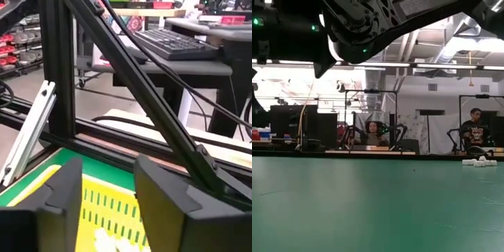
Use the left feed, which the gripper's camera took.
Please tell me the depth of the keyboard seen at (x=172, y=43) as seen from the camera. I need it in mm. ~645 mm
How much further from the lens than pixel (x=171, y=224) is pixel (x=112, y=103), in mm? ~2036 mm
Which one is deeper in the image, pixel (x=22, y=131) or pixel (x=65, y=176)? pixel (x=22, y=131)
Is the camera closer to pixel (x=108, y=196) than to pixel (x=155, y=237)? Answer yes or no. no
